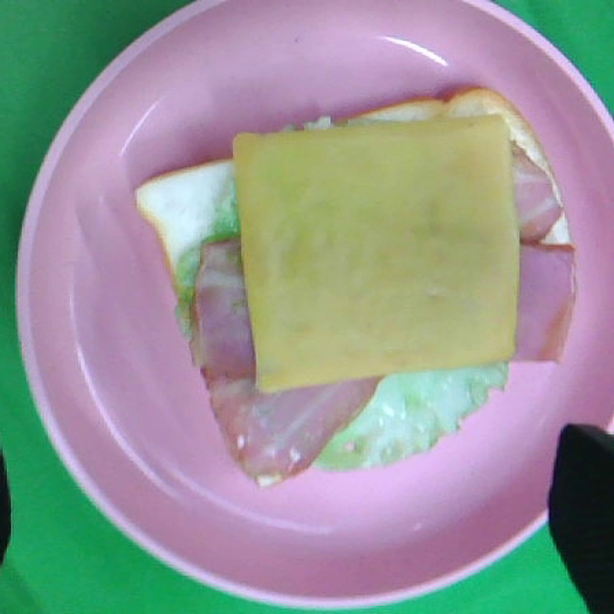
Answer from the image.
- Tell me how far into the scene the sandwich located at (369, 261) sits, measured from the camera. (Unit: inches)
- 8.5in.
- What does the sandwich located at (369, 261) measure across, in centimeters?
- 13.1cm.
